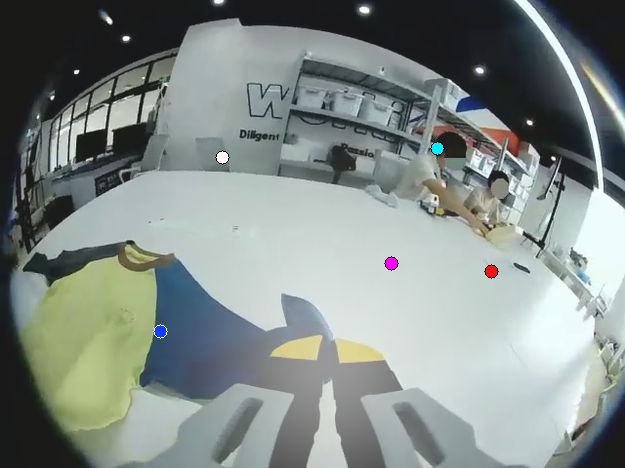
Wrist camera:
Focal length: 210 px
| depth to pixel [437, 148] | 1.2 m |
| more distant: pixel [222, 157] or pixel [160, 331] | pixel [222, 157] |
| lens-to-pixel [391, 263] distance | 0.4 m |
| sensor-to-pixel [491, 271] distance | 0.5 m |
